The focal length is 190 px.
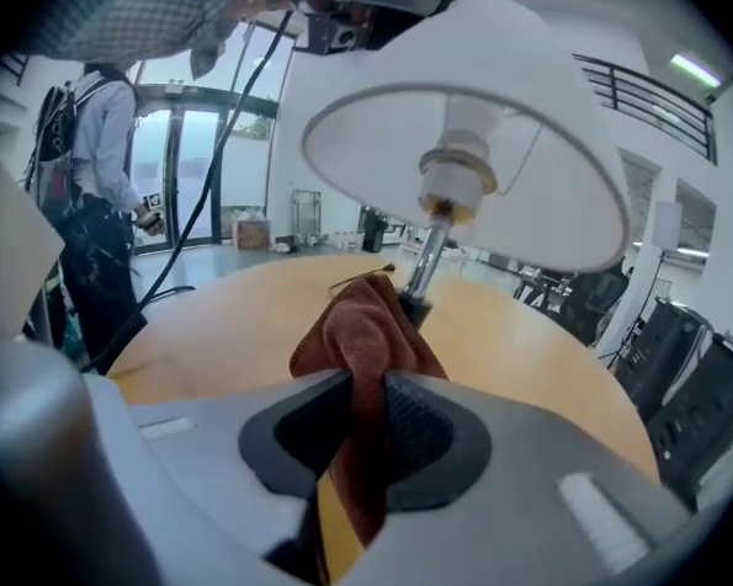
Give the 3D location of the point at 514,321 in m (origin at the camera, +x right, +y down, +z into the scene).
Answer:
(0.396, 0.084, 0.418)

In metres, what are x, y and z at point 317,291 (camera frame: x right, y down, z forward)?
(-0.113, -0.004, 0.417)

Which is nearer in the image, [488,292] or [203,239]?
[488,292]

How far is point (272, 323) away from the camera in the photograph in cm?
29.6

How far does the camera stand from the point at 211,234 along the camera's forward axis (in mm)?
2573

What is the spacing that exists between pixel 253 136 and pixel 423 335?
4027 millimetres

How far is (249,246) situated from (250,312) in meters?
3.184

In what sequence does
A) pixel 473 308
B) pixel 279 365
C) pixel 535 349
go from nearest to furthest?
pixel 279 365
pixel 535 349
pixel 473 308

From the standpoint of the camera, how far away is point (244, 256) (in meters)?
2.459

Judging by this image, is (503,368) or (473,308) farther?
(473,308)

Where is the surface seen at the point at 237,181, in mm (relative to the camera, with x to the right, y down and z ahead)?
(-2278, -1904, 2540)

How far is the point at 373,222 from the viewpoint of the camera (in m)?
4.519

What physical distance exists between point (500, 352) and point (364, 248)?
467.6 cm

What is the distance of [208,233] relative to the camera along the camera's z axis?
256.0 centimetres

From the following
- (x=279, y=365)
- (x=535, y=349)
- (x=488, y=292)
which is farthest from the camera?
(x=488, y=292)

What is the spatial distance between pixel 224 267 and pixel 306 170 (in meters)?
2.381

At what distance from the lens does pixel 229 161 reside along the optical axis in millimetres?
2285

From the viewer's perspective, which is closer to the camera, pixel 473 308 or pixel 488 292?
pixel 473 308

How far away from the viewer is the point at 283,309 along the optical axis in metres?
0.335

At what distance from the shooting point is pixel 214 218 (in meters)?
2.504

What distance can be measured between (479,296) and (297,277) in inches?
21.83

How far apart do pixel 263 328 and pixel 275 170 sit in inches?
142.88

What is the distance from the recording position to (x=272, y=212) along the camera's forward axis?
10.034 feet
